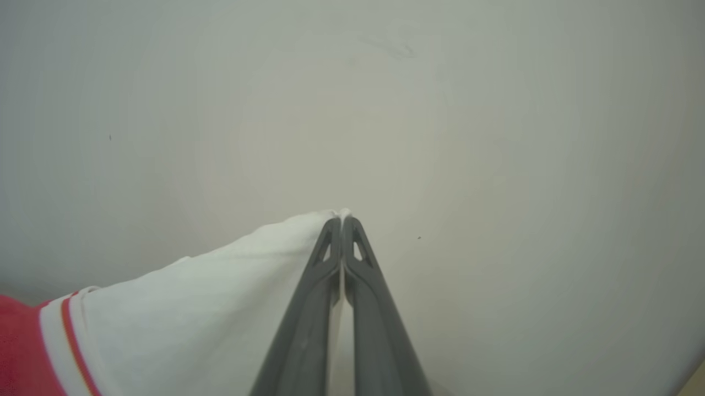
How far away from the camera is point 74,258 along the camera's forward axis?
1.605ft

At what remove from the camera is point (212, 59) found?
16.78 inches

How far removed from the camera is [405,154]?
0.469 metres

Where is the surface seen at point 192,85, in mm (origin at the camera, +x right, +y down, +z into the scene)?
(-263, -219, 435)

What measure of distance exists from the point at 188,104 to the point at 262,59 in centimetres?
14.5

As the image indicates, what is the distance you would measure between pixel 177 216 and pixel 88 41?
0.315 metres

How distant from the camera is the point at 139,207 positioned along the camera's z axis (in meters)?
0.476

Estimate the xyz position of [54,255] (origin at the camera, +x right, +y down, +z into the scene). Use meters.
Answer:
(-0.567, 0.070, 0.484)

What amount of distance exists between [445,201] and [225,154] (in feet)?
1.288

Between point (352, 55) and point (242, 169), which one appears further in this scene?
point (242, 169)

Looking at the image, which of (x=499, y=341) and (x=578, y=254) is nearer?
(x=578, y=254)

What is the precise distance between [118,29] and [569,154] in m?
0.761

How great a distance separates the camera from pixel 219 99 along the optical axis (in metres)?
0.441

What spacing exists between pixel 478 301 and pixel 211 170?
538 millimetres

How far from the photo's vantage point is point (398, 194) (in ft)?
1.603

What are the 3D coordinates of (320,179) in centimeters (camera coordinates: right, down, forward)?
(-5.8, -7.0, 48.0)

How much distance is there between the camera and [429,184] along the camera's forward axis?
479 mm

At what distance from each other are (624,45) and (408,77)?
0.330m

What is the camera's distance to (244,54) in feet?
1.392

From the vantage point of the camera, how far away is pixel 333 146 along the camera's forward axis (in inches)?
18.32
